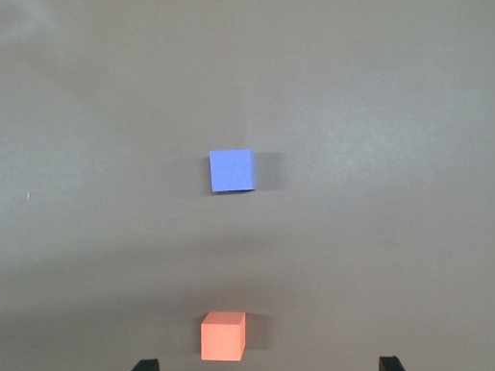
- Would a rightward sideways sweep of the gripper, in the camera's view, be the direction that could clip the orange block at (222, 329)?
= no
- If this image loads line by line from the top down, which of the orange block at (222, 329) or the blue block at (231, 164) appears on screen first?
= the blue block
